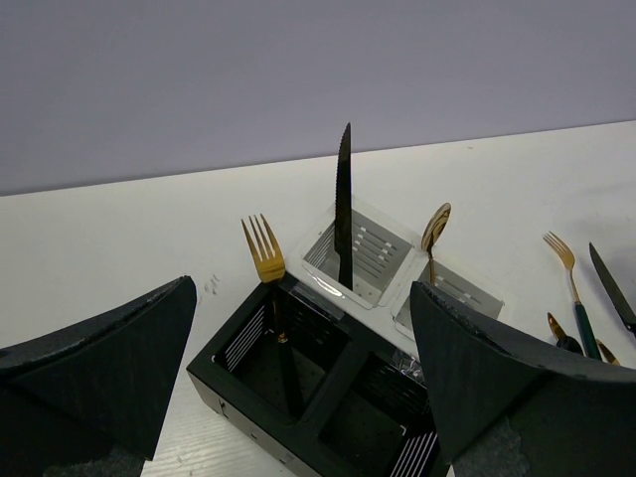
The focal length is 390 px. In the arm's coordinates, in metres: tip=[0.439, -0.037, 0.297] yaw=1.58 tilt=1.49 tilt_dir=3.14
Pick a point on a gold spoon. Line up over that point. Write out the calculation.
Gold spoon: at (435, 226)
Spot straight below the gripper: (272, 422)
Gap right in the image ≈ 0.120 m
Gap up in the image ≈ 0.129 m
Image right, in the arm's axes = (cos(yaw), sin(yaw)) = (cos(1.58), sin(1.58)) = (-0.009, 1.000)
Image up, in the arm's axes = (-sin(yaw), cos(yaw)) = (-1.000, -0.009)
Move = gap right × image right + gap up × image up = 0.120 × (-0.009, 1.000) + 0.129 × (-1.000, -0.009) = (-0.130, 0.119) m
New position = tip + move = (0.439, -0.037) + (-0.130, 0.119) = (0.309, 0.082) m
Length of the move = √((-0.130)² + 0.119²) = 0.176 m
Already lined up (within 0.02 m)? 0.176 ≥ 0.02, so no
